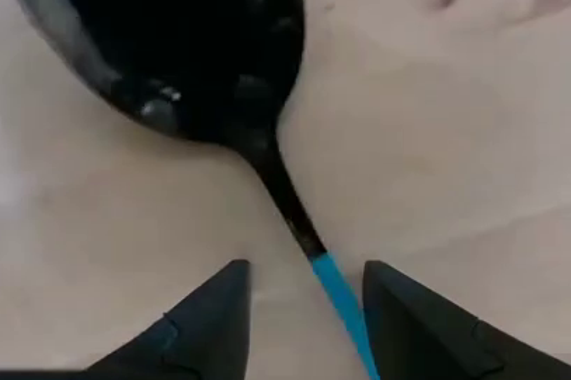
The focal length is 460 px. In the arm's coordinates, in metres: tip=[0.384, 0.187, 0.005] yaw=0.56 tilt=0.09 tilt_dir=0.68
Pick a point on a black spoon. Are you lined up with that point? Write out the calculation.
Black spoon: at (173, 24)
Going straight down, the gripper lands at: (313, 285)
Offset right in the image ~ -0.027 m
Offset up in the image ~ 0.057 m
Image right, in the arm's axes = (cos(yaw), sin(yaw)) = (cos(0.56), sin(0.56)) = (0.847, 0.531)
Image up, in the arm's axes = (-sin(yaw), cos(yaw)) = (-0.531, 0.847)
Move = offset right * image right + offset up * image up = -0.027 * (0.847, 0.531) + 0.057 * (-0.531, 0.847) = (-0.053, 0.034) m
Goal = tip + move = (0.384, 0.187) + (-0.053, 0.034) = (0.331, 0.221) m
Length of the move = sqrt((-0.053)**2 + 0.034**2) = 0.063 m
Lined up (within 0.02 m)? 0.063 >= 0.02, so no
